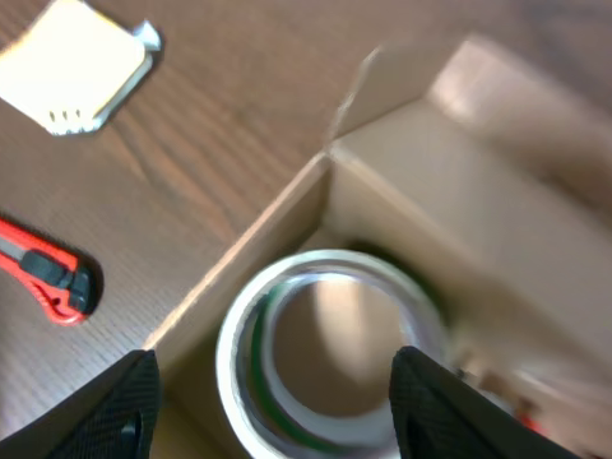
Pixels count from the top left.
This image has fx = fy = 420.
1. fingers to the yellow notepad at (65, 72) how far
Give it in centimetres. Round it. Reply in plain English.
The distance from the fingertips to the yellow notepad at (65, 72) is 25 cm.
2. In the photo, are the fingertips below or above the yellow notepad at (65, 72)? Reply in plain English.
The fingertips appear below the yellow notepad at (65, 72) in the photo.
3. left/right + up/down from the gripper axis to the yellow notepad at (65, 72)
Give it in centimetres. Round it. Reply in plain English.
In the gripper's frame, pointing the fingers straight at the yellow notepad at (65, 72) calls for a shift of 13 cm to the left and 5 cm up.
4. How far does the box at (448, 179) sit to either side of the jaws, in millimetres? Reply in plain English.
The lateral shift required before the jaws line up with the box at (448, 179) is 72 mm to the right.
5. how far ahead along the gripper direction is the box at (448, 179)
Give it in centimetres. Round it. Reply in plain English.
In the gripper's forward direction, the gap from the tips to the box at (448, 179) measures 9 cm.
